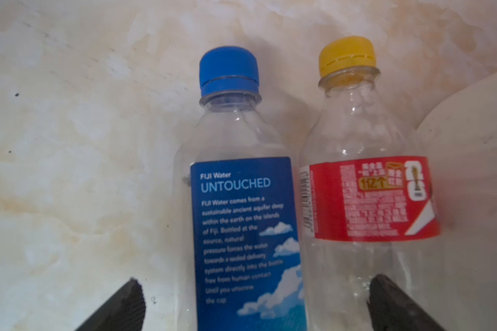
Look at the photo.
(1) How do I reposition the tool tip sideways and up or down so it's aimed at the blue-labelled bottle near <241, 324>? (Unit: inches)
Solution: Left 0.2 inches and down 0.3 inches.
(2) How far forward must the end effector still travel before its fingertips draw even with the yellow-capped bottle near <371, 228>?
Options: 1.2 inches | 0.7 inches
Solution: 0.7 inches
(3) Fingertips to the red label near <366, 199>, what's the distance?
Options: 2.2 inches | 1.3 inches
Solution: 2.2 inches
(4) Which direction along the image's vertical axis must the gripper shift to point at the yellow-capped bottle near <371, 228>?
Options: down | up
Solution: up
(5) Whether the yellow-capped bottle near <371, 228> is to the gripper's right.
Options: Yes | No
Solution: Yes
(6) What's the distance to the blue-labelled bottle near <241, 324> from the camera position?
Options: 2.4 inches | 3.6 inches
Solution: 3.6 inches
